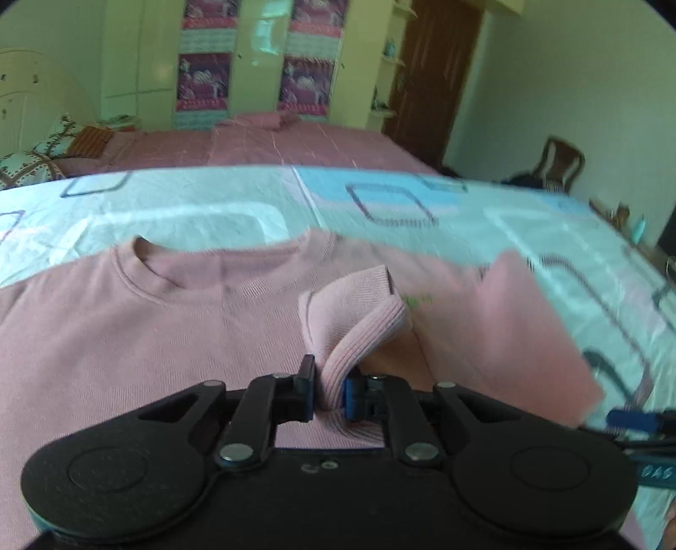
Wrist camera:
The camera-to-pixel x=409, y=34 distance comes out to 214.9 centimeters.
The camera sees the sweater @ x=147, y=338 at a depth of 17.7 centimeters.
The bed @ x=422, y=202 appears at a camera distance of 42.4 centimeters.
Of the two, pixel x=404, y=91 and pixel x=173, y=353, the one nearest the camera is pixel x=173, y=353.
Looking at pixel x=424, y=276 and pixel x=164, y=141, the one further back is pixel x=164, y=141.
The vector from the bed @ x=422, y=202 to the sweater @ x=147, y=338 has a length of 38.2 centimeters.
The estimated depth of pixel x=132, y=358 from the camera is 16.3 centimeters.
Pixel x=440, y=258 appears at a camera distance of 30.9 centimeters.
